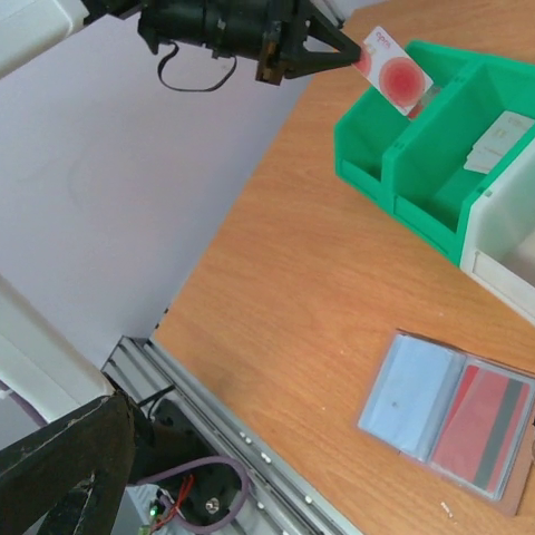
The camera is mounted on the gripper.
Measure the width of the red disc located at (401, 78) from the image. Best guess: 5.2 cm.
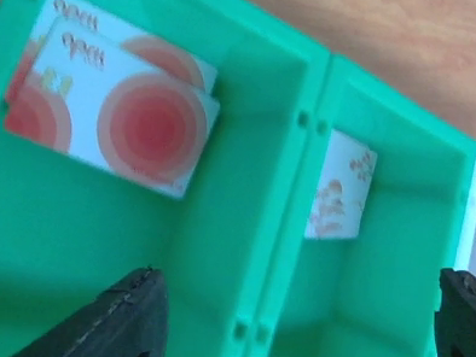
Measure the width of the card located at (91, 101) from the image. Best guess: 5.4 cm.
